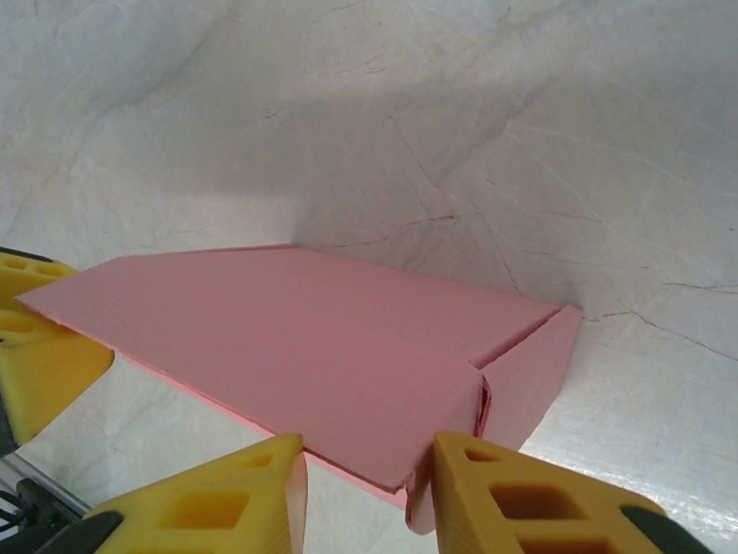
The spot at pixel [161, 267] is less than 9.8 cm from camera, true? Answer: no
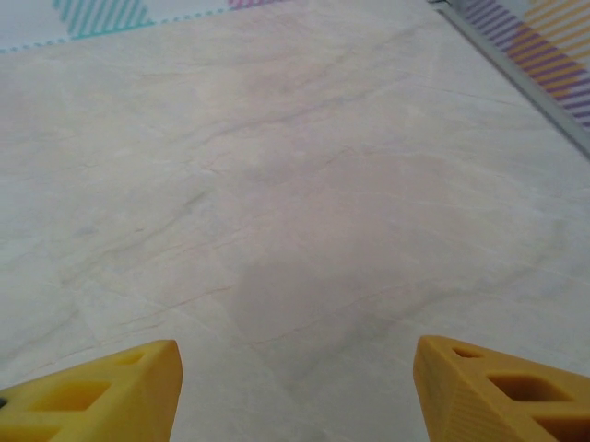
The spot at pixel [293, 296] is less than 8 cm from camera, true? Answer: no
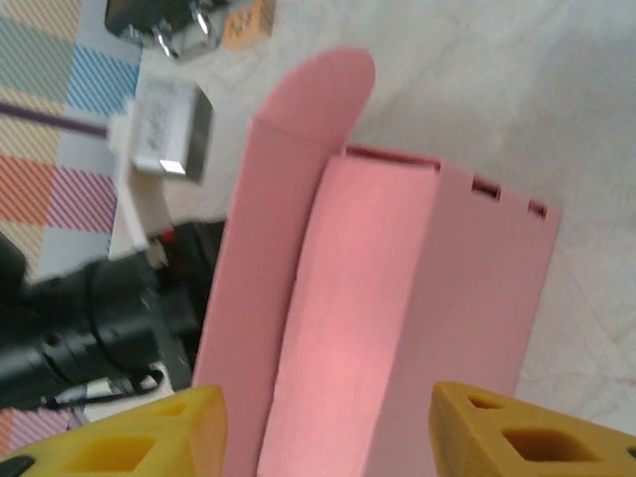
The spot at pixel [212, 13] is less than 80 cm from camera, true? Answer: yes
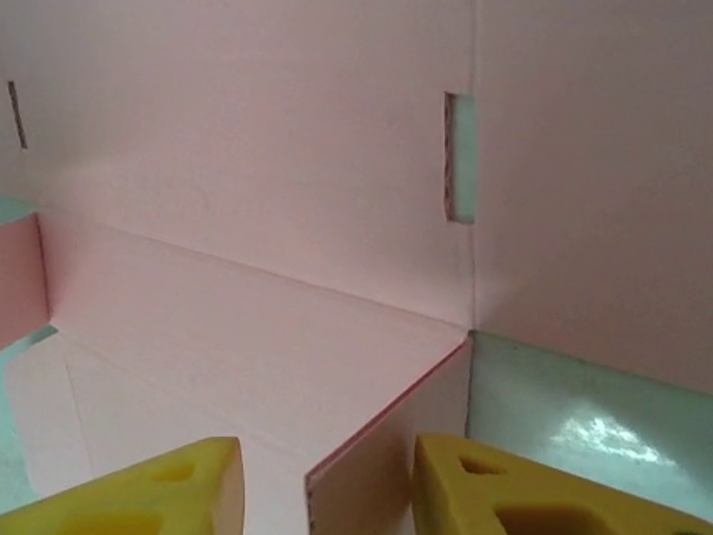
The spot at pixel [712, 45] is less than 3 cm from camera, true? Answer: no
